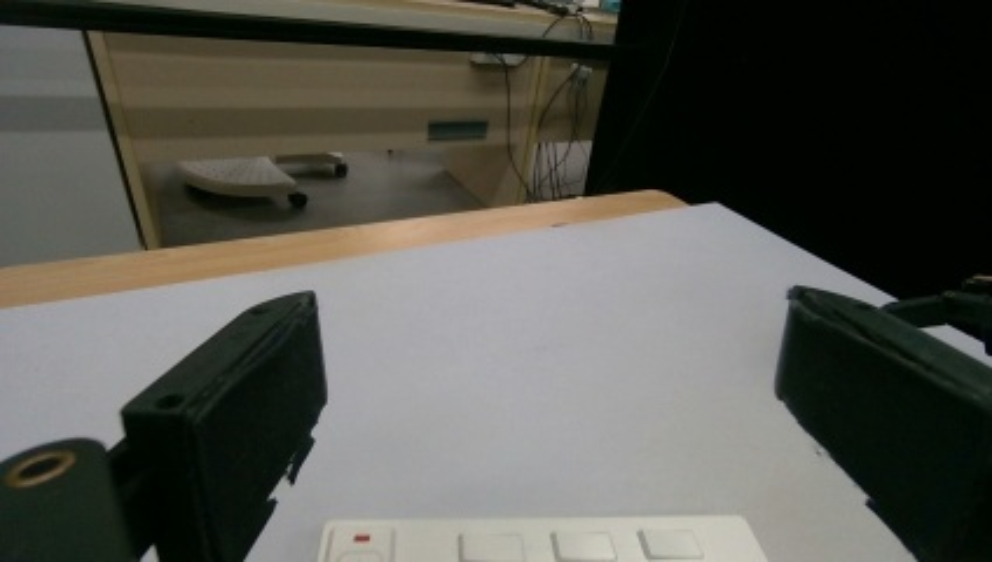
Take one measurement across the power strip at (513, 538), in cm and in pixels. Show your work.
Real size ≈ 21.1 cm
Endpoints: (321, 538), (754, 538)
Size in pixels = 754 - 321 = 433 px
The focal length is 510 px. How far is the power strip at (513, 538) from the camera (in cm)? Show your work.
Depth = focal length · real size / size in pixels = 510 · 21.1 / 433 = 24.9 cm
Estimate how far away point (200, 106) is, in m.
1.233
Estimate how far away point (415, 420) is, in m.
0.321
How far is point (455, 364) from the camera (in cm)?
36.8
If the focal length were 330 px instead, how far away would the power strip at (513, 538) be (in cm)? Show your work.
Depth = focal length · real size / size in pixels = 330 · 21.1 / 433 = 16.1 cm
